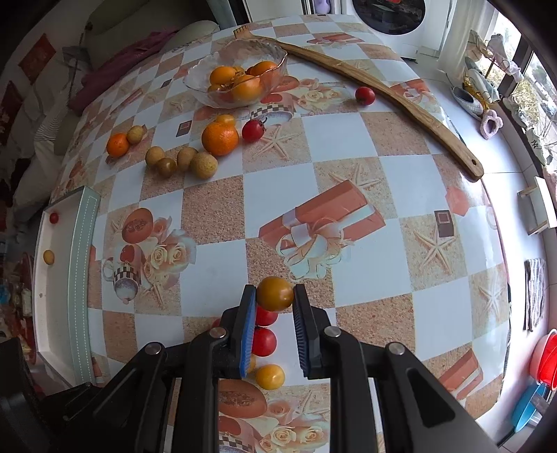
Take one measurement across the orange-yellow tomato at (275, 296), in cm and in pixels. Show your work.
Actual span ≈ 1.9 cm
Opposite edges: (275, 276), (275, 311)
Span in the image = 311 − 276 = 35 px
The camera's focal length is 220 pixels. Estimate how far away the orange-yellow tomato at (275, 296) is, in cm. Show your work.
Distance = focal length × actual span ÷ span in the image = 220 × 1.9 ÷ 35 = 11.9 cm
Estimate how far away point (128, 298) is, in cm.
18.6
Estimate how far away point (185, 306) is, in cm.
17.2
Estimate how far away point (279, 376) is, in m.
0.133
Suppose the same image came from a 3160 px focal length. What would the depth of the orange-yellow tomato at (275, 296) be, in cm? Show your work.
Distance = focal length × actual span ÷ span in the image = 3160 × 1.9 ÷ 35 = 171.5 cm
